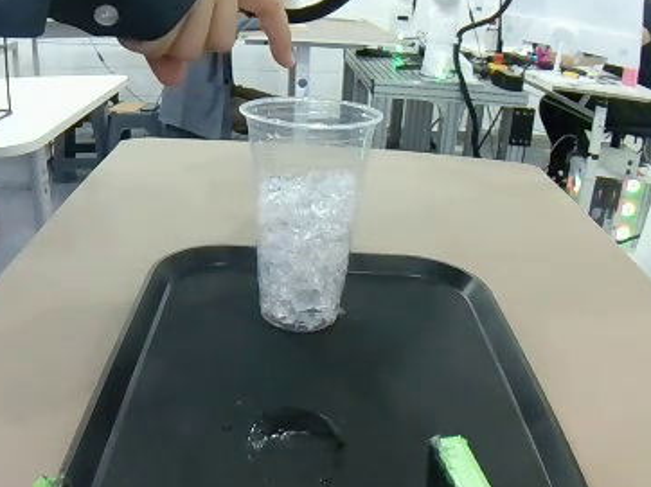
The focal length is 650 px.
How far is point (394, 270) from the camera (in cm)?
52.9
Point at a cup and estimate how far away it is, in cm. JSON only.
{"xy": [306, 216], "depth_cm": 40.2}
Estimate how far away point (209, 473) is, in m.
0.324
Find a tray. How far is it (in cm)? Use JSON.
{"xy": [414, 372], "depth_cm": 40.5}
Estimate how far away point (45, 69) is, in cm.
352.5
